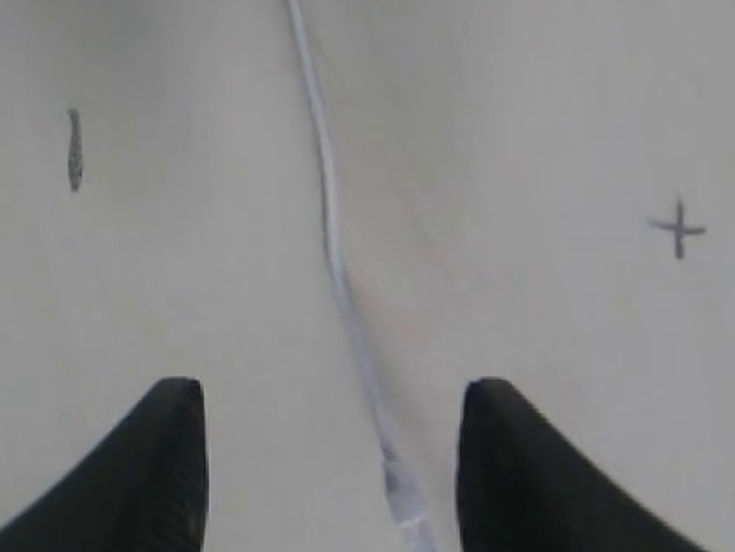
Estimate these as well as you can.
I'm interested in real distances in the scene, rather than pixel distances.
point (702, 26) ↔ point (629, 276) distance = 45 mm.
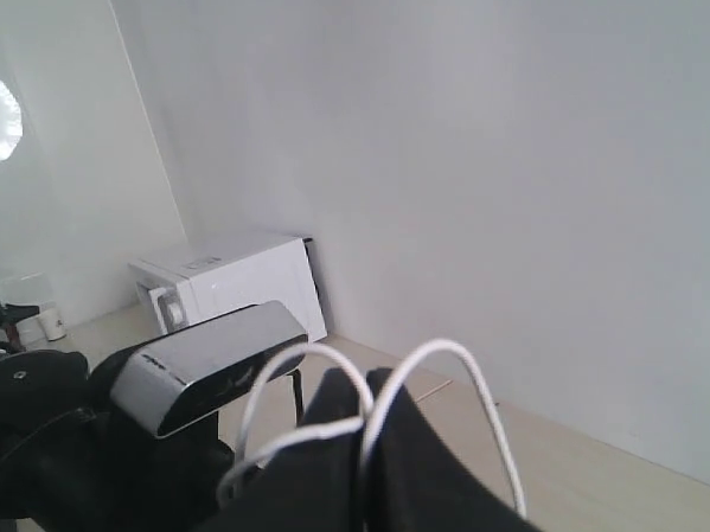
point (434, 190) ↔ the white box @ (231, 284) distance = 515 mm.
